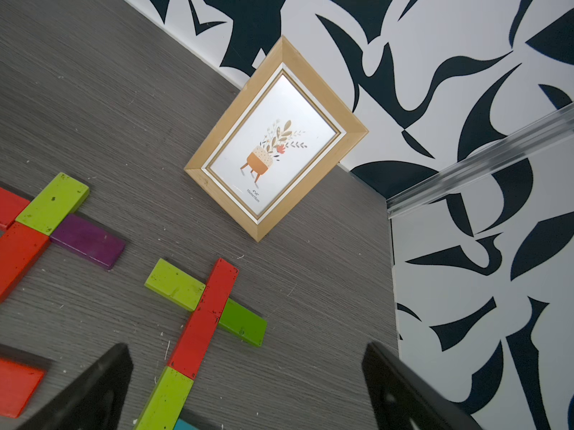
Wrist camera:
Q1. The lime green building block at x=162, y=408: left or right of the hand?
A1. left

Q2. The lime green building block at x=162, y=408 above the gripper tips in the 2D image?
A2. no

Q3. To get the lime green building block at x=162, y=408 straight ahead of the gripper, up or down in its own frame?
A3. down

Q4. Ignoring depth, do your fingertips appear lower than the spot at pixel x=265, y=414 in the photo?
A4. no

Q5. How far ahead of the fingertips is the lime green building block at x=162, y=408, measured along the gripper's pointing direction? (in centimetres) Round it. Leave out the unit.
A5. 6

